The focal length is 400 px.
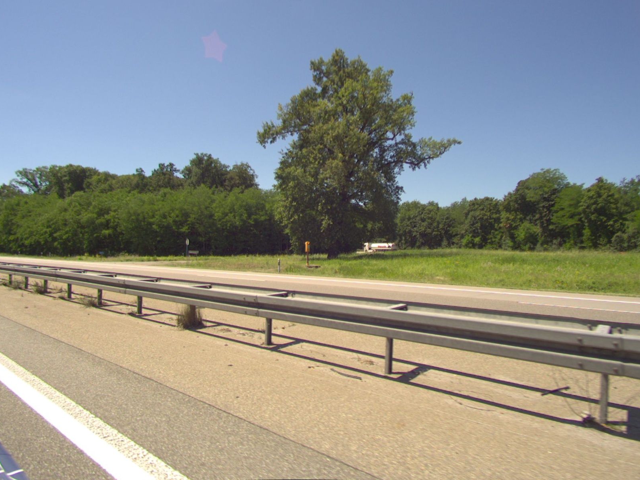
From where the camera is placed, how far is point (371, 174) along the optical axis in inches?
1535

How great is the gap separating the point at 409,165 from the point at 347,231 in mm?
10216

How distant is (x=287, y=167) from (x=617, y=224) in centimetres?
6899

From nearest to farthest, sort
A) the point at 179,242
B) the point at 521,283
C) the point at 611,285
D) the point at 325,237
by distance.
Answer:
the point at 611,285 → the point at 521,283 → the point at 325,237 → the point at 179,242

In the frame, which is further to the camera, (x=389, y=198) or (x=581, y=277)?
(x=389, y=198)

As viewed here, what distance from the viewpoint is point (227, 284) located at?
17.9m

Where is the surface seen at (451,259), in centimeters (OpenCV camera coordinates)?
(1077, 155, 3355)

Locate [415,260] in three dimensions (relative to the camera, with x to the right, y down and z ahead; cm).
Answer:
(803, 164, 3409)

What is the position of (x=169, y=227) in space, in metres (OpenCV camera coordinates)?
(-29.97, -2.45, 78.09)

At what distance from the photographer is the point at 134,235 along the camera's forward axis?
7808cm

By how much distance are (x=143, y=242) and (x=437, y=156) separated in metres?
59.8

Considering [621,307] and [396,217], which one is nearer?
[621,307]

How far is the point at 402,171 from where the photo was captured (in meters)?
45.3

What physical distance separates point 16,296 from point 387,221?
39741 mm

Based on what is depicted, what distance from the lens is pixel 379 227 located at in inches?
1901

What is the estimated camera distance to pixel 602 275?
23.4 m

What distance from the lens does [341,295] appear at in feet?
45.2

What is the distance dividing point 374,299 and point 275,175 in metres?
34.2

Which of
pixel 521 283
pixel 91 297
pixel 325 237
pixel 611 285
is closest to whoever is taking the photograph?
pixel 91 297

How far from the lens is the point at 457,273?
27.5 meters

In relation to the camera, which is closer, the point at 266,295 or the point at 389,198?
the point at 266,295

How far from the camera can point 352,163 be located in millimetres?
37297

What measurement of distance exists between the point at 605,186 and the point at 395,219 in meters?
58.1
